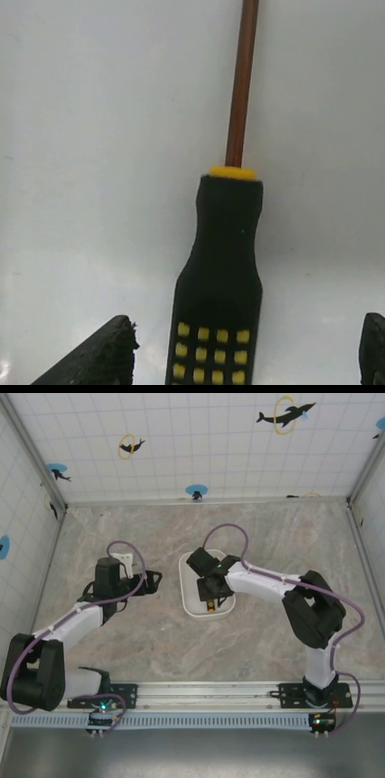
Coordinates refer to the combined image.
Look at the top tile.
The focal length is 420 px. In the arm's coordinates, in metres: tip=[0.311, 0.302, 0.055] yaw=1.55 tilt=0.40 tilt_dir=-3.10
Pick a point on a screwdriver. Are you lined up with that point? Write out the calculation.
Screwdriver: at (217, 281)
Spot straight below the gripper: (249, 313)
Gap right in the image ~ -0.009 m
Gap up in the image ~ 0.009 m
Image right, in the arm's axes = (cos(yaw), sin(yaw)) = (cos(1.55), sin(1.55)) = (0.021, 1.000)
Image up, in the arm's axes = (-sin(yaw), cos(yaw)) = (-1.000, 0.021)
Move = gap right * image right + gap up * image up = -0.009 * (0.021, 1.000) + 0.009 * (-1.000, 0.021) = (-0.009, -0.009) m
Target = tip + move = (0.311, 0.302) + (-0.009, -0.009) = (0.302, 0.293) m
Length of the move = sqrt((-0.009)**2 + (-0.009)**2) = 0.013 m
Lined up (within 0.02 m)? 0.013 < 0.02, so yes
